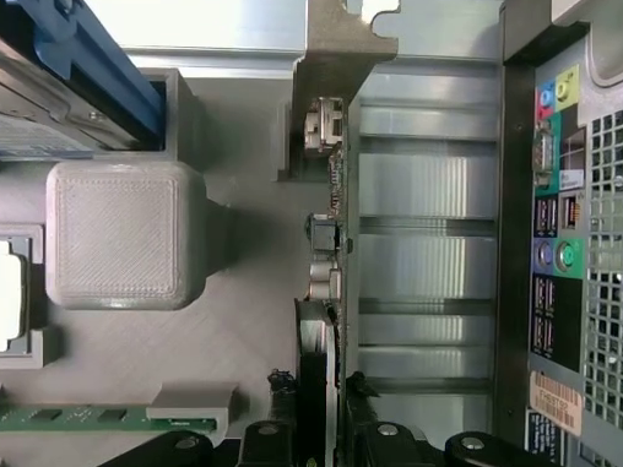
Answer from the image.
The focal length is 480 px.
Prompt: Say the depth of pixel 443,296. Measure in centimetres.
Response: 24.2 centimeters

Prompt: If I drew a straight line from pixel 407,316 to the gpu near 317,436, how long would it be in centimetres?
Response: 11.4 centimeters

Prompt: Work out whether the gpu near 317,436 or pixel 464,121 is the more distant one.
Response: Pixel 464,121

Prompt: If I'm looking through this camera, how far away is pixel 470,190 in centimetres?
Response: 24.4 centimeters

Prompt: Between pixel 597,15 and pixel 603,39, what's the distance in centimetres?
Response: 0.9 centimeters

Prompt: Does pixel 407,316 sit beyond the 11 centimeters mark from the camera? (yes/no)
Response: Yes

